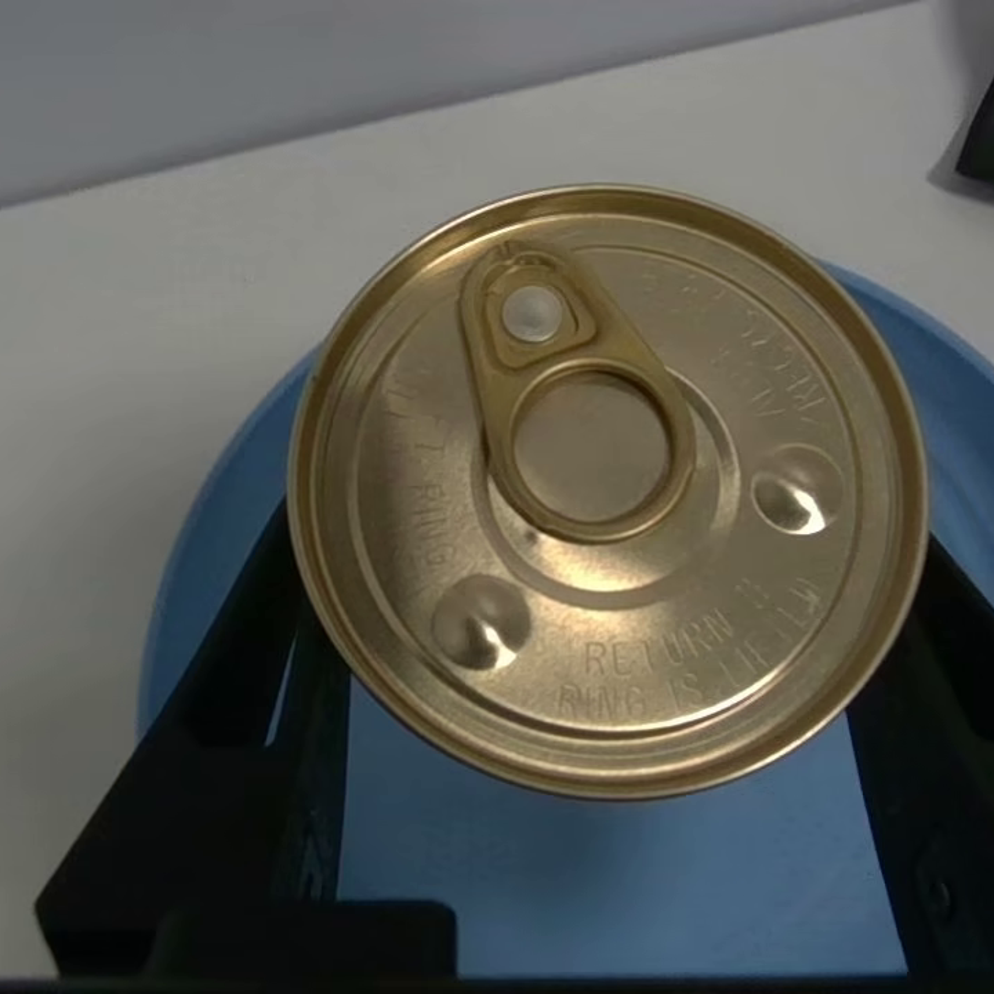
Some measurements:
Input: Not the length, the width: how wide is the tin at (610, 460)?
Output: Somewhere near 6.8 centimeters.
